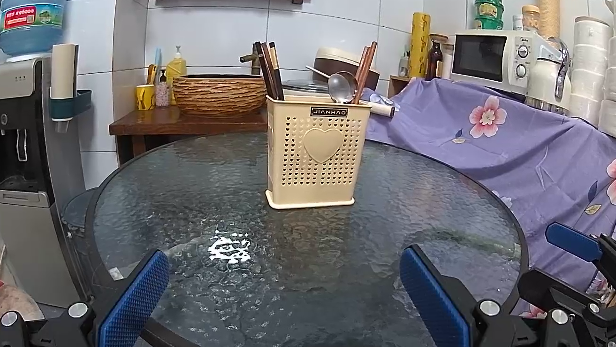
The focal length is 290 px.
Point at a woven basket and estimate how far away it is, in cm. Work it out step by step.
Position in the image: (220, 94)
Edges: (218, 74), (218, 116)
Size in the image = 116 - 74 = 42 px
True size ≈ 14.6 cm
Depth = focal length · true size / size in the image = 290 · 14.6 / 42 = 100.8 cm
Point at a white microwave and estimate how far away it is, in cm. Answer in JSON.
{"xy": [495, 61], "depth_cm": 84.5}
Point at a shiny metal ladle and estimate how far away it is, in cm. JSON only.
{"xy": [342, 87], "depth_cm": 41.8}
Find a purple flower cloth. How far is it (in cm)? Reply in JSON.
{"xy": [520, 150], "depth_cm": 63.5}
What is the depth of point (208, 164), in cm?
58.3
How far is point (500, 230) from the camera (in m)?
0.374
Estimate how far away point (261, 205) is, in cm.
43.4
